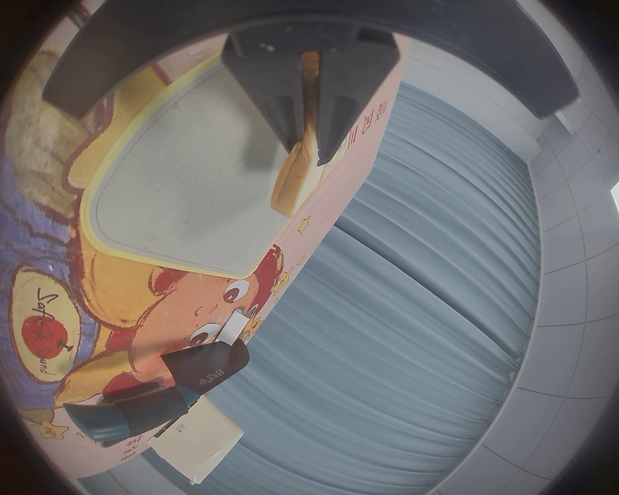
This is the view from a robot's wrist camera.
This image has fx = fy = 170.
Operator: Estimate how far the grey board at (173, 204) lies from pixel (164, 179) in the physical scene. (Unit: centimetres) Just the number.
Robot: 1.6
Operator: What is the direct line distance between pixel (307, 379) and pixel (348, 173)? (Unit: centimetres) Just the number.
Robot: 103.0
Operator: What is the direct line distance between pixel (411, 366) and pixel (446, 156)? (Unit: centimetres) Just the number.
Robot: 184.7
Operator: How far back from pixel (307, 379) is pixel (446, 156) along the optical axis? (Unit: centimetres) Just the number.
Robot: 44.2
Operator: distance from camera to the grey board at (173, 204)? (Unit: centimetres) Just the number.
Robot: 7.7
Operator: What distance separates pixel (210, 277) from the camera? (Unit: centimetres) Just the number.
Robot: 15.0
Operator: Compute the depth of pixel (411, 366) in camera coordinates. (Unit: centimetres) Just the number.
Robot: 78.0
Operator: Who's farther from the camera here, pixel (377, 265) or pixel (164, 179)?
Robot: pixel (377, 265)
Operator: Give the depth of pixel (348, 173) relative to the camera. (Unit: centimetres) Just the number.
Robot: 34.9
